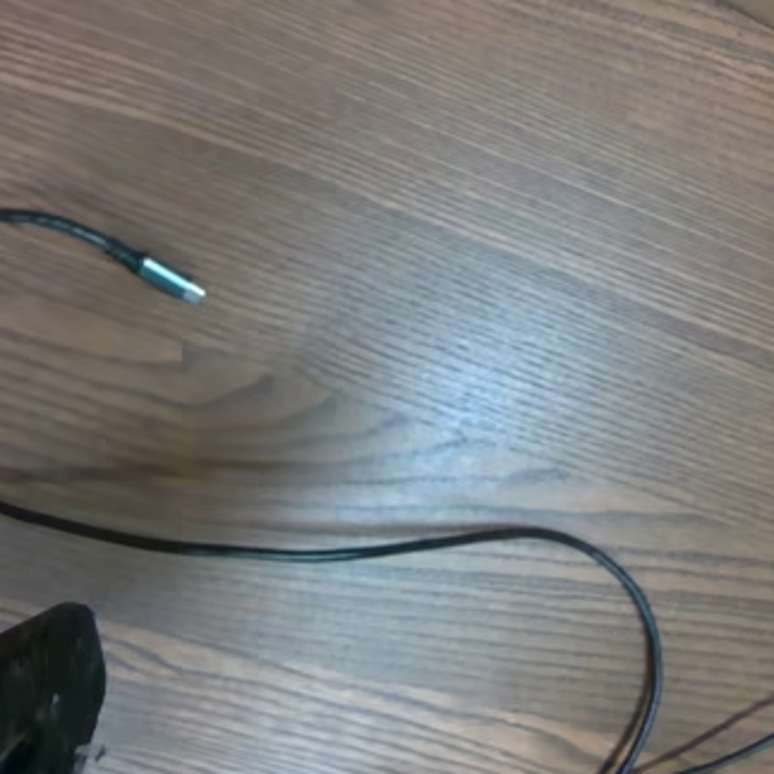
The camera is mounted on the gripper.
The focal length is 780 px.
* **the silver-tipped plug at column 156, row 271 depth along approach from the fingertips:** 25 cm.
* **the silver-tipped plug at column 156, row 271 lateral side vs the fingertips:** Left.
